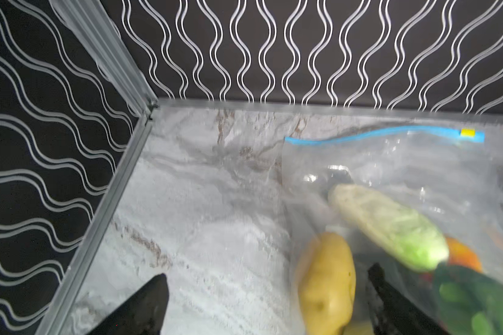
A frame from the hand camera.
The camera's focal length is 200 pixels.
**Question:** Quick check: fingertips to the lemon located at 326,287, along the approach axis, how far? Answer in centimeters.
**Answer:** About 5.5 cm

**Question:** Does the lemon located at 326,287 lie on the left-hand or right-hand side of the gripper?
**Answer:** Right

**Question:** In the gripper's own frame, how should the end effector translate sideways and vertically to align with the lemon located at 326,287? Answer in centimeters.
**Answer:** 5.4 cm to the right / 7.9 cm down

